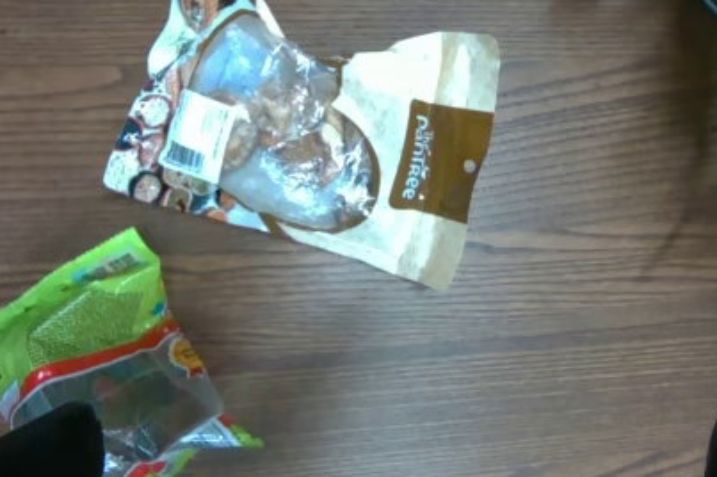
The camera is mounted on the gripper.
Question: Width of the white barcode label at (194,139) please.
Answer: 3.4 cm

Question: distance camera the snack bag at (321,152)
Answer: 35.6 cm

